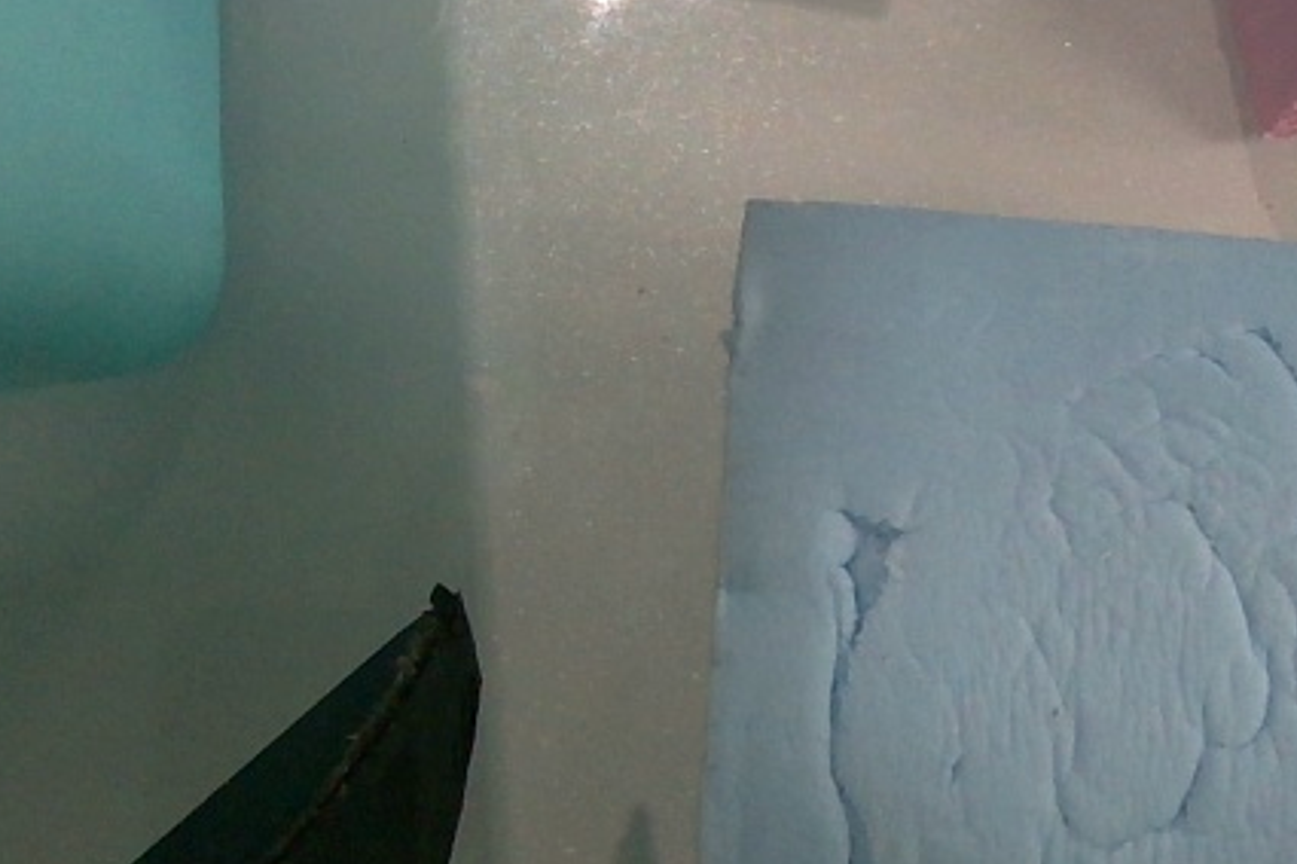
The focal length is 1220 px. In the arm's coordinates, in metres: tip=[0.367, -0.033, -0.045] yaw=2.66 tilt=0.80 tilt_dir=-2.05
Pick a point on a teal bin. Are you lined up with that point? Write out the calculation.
Teal bin: pixel (13, 53)
Going straight down, the gripper lands at: (936, 589)
Error right in the image ≈ -0.078 m
Error up in the image ≈ 0.042 m
Image right, in the arm's axes = (cos(yaw), sin(yaw)) = (cos(2.66), sin(2.66)) = (-0.886, 0.463)
Image up, in the arm's axes = (-sin(yaw), cos(yaw)) = (-0.463, -0.886)
Move = error right · image right + error up · image up = -0.078 · (-0.886, 0.463) + 0.042 · (-0.463, -0.886) = (0.050, -0.073) m
Target = tip + move = (0.367, -0.033) + (0.050, -0.073) = (0.417, -0.106) m
Distance to move = √(0.050² + (-0.073)²) = 0.088 m
Lined up (within 0.02 m)? 0.088 ≥ 0.02, so no
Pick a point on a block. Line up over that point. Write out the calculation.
Block: pixel (1158, 694)
Going straight down, the gripper lands at: (936, 589)
Error right in the image ≈ 0.012 m
Error up in the image ≈ -0.008 m
Image right, in the arm's axes = (cos(yaw), sin(yaw)) = (cos(2.66), sin(2.66)) = (-0.886, 0.463)
Image up, in the arm's axes = (-sin(yaw), cos(yaw)) = (-0.463, -0.886)
Move = error right · image right + error up · image up = 0.012 · (-0.886, 0.463) + (-0.008) · (-0.463, -0.886) = (-0.007, 0.013) m
Target = tip + move = (0.367, -0.033) + (-0.007, 0.013) = (0.360, -0.020) m
Distance to move = √((-0.007)² + 0.013²) = 0.015 m
Lined up already (within 0.02 m)? 0.015 < 0.02, so yes
